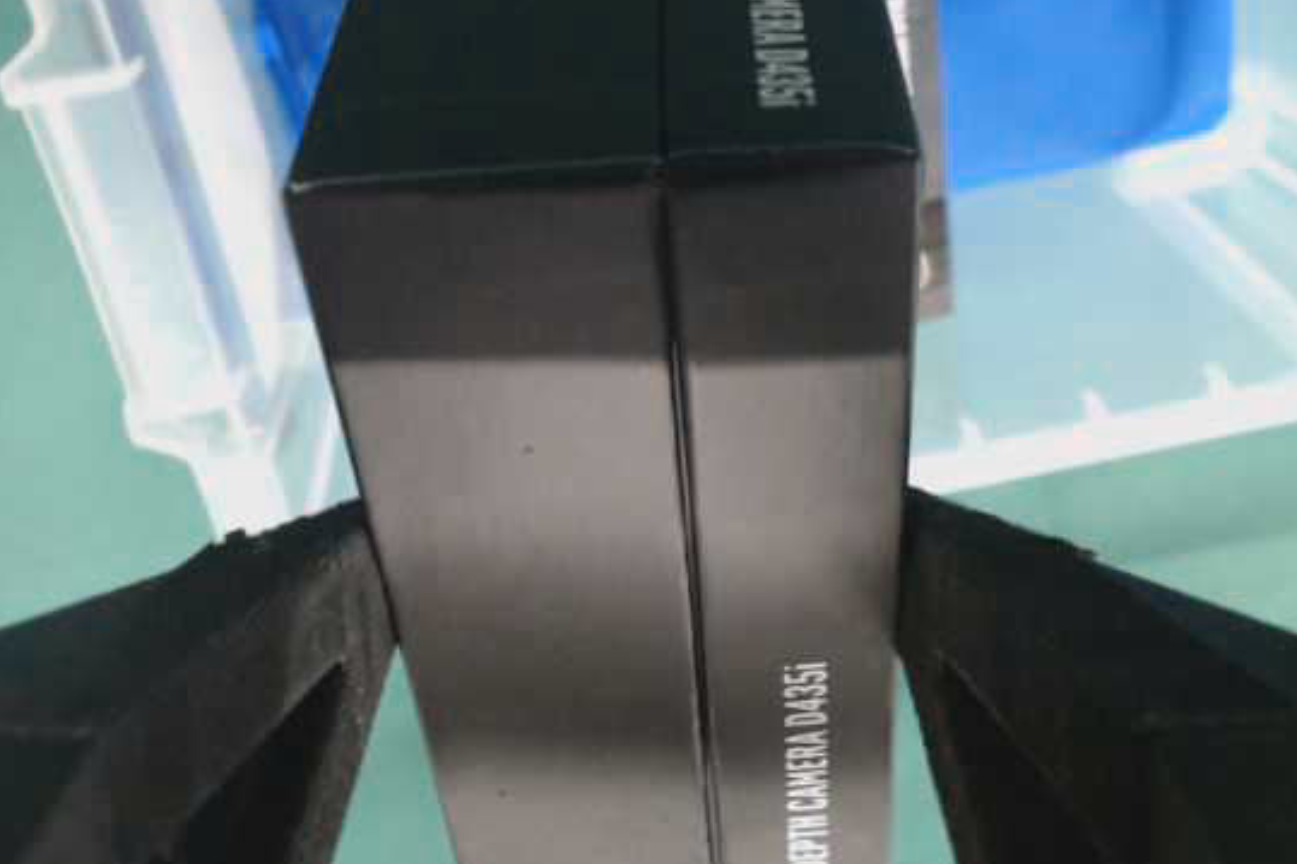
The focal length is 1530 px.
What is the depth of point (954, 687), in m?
0.142
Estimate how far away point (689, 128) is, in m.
0.119
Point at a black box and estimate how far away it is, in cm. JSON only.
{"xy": [605, 432], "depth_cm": 13.4}
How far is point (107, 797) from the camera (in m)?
0.092
